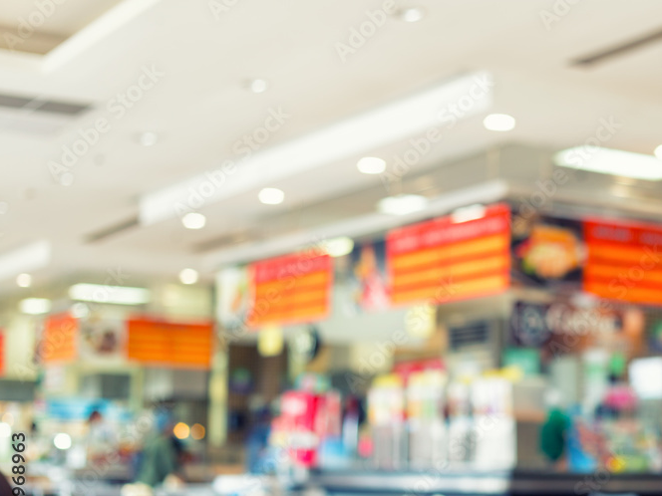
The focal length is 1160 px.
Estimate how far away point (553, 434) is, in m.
6.652
